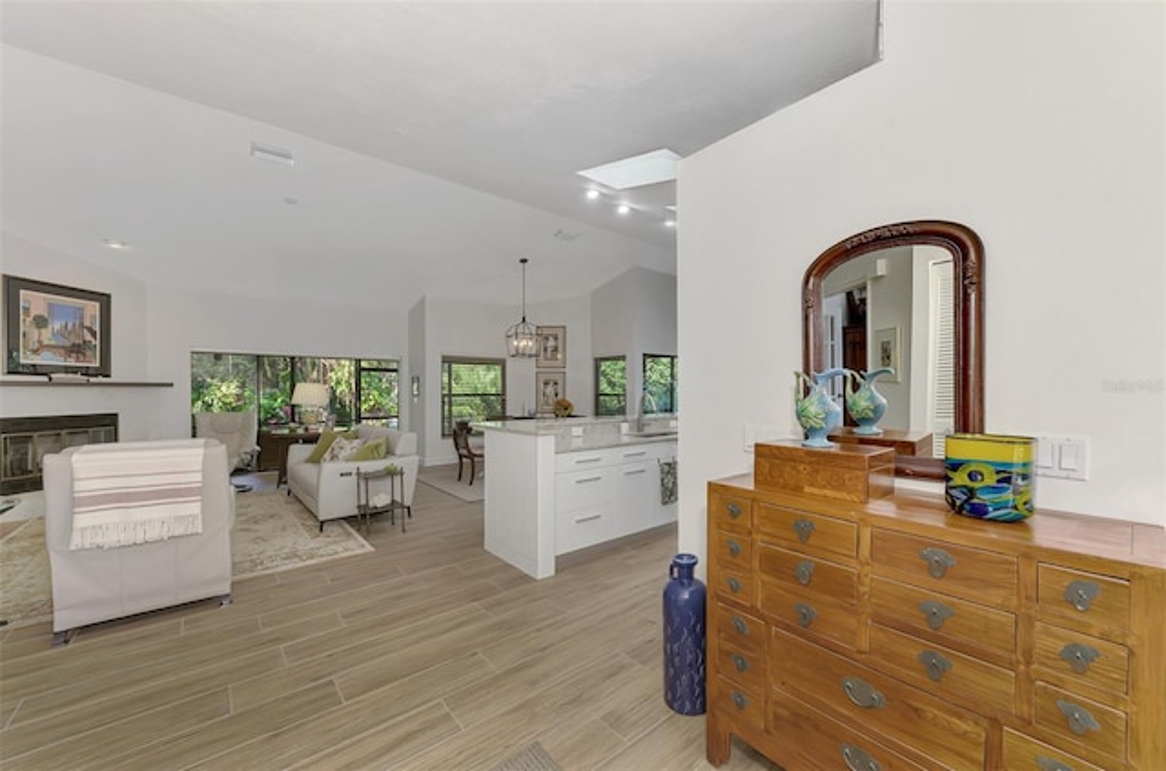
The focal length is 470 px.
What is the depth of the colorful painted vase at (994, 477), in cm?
127.7
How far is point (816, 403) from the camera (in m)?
1.644
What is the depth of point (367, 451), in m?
4.680
